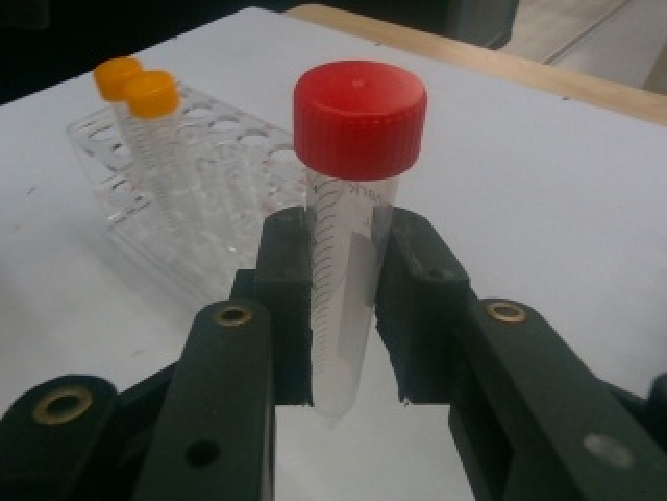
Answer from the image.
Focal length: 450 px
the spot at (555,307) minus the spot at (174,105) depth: 2.7 in.
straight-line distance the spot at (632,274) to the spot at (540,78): 11.1 in.
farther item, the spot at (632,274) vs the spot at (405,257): The spot at (632,274).
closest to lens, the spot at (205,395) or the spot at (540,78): The spot at (205,395).
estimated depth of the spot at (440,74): 17.3 in.
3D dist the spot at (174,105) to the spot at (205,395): 6.1 in.
